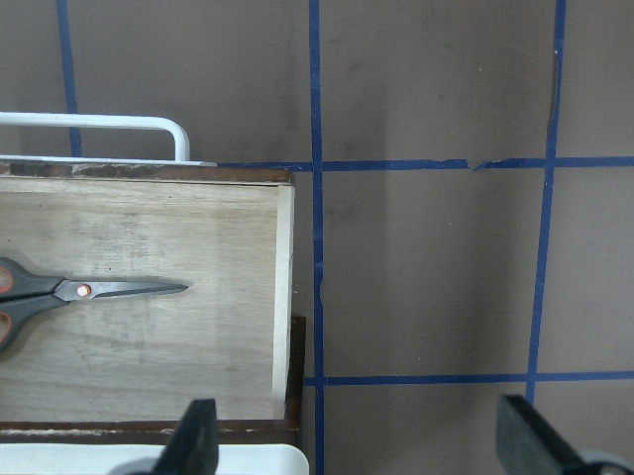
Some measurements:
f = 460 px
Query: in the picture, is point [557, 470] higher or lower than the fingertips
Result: lower
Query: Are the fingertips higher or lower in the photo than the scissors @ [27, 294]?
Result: lower
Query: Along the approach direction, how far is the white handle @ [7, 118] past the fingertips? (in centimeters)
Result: 16.3 centimeters
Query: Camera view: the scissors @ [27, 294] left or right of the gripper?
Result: left
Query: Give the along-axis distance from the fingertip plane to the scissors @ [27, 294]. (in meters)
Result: 0.187 meters
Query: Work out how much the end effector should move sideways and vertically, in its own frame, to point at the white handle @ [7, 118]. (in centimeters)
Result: left by 22.5 centimeters / up by 12.6 centimeters
